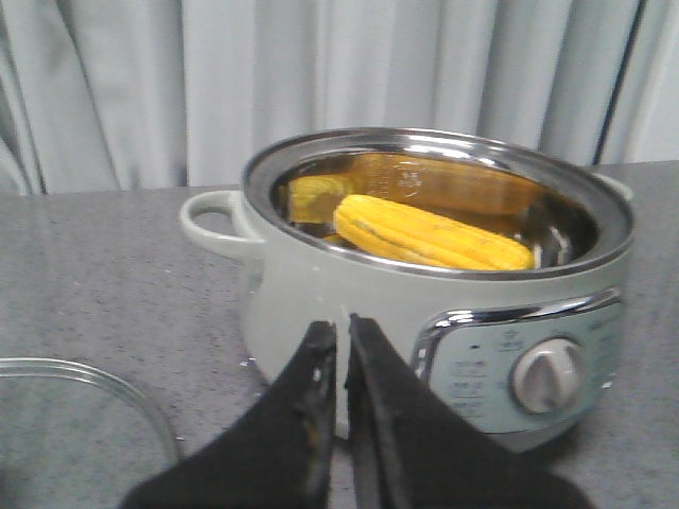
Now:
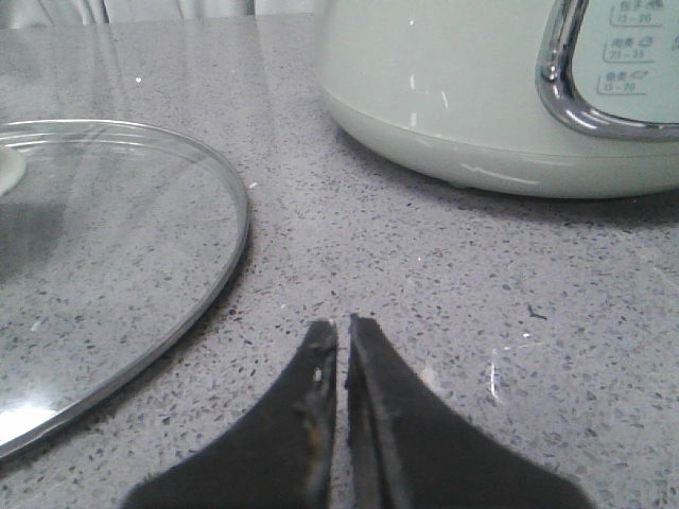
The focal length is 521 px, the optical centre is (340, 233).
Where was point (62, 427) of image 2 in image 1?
out of view
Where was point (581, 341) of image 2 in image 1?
out of view
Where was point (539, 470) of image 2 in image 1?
on the gripper
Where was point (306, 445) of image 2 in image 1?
on the gripper
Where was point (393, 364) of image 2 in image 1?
on the gripper
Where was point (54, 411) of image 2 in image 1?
out of view
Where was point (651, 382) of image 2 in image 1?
out of view
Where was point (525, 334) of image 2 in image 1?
out of view
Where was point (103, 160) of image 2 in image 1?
[45, 403]
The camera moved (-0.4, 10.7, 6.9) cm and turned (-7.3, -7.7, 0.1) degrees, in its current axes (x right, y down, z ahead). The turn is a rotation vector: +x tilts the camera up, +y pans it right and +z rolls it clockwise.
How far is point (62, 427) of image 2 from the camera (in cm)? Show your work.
Match in image 1: out of view, so can't triangulate
Estimated depth ≈ 15.8 cm
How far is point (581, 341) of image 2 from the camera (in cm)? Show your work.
Match in image 1: out of view, so can't triangulate
Estimated depth ≈ 18.2 cm
